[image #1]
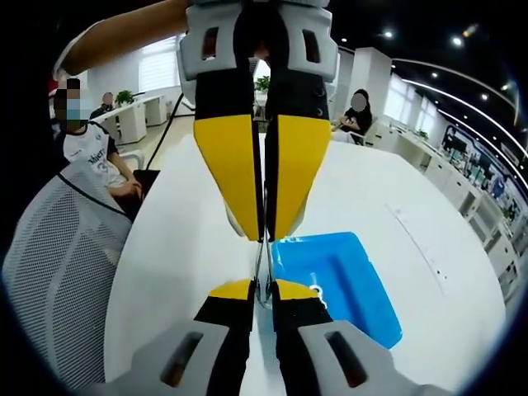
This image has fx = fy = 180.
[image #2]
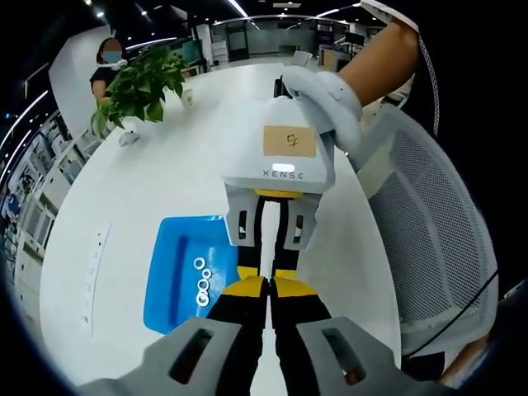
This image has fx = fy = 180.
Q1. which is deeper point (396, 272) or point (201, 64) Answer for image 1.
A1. Point (396, 272)

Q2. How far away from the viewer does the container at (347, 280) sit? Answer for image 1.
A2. 0.211 m

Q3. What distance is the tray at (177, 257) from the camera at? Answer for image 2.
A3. 0.244 m

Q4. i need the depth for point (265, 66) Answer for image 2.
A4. 1.156 m

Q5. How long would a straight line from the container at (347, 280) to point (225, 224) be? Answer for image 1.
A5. 0.208 m

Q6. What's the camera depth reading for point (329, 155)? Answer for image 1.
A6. 0.565 m

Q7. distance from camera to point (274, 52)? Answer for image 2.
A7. 4.702 m

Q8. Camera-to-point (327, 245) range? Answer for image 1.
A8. 0.222 m

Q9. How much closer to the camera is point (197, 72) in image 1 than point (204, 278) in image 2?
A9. 0.173 m

